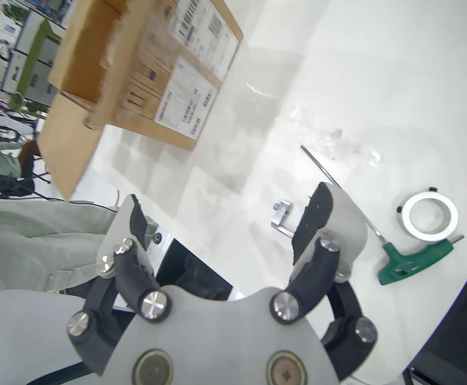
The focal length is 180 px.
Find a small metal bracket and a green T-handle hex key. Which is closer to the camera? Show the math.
Small metal bracket: at (282, 209), depth: about 24.9 cm
Green T-handle hex key: at (402, 266), depth: about 16.4 cm
Comparison: 16.4 < 24.9
Answer: green T-handle hex key
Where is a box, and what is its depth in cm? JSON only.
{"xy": [145, 67], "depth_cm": 21.6}
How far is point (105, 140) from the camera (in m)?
0.570
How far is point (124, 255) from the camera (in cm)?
7.3
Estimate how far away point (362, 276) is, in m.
0.194
